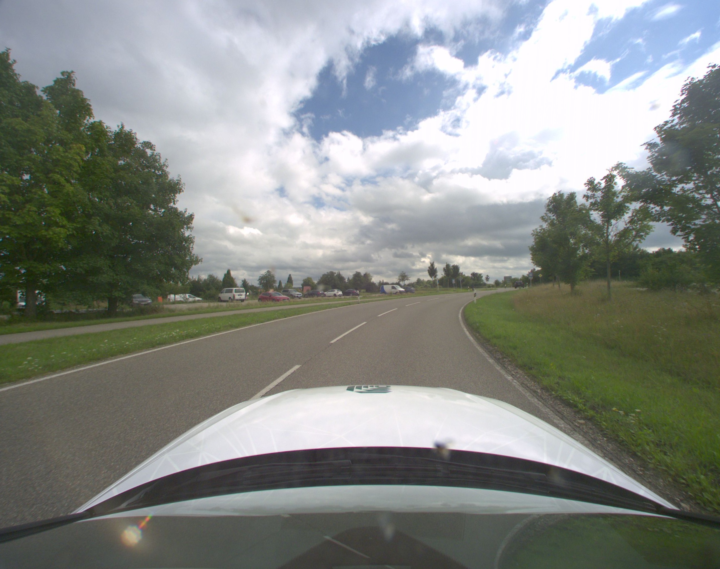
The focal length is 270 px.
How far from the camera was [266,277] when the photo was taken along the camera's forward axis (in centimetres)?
4476

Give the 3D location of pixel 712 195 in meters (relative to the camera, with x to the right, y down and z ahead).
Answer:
(9.13, -2.26, 7.08)

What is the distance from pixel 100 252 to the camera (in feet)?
45.0

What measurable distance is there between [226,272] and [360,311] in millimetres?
62135

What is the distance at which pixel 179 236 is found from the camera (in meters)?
14.9

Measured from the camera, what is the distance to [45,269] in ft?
36.0

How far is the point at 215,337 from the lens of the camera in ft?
25.4

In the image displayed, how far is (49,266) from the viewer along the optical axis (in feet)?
42.9

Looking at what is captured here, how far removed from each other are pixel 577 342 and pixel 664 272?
1681 cm

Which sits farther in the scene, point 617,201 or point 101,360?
point 617,201

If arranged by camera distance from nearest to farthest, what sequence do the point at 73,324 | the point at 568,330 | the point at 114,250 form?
the point at 568,330
the point at 73,324
the point at 114,250

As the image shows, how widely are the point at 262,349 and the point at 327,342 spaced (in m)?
1.57

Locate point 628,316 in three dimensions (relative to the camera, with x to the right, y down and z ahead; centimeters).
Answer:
(863, 108, 883)

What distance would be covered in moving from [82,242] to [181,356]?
37.2ft

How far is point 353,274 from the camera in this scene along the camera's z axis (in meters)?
61.3

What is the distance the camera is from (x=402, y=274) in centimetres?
7400

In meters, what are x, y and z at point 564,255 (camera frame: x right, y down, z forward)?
(13.98, -1.92, 18.92)

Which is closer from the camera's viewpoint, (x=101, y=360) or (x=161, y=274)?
(x=101, y=360)

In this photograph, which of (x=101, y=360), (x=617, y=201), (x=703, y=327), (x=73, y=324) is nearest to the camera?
(x=101, y=360)

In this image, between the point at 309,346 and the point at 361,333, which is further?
the point at 361,333

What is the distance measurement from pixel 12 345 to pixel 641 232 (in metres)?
22.4

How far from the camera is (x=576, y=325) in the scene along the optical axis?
8850 mm

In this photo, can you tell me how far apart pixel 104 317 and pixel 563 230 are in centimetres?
2854
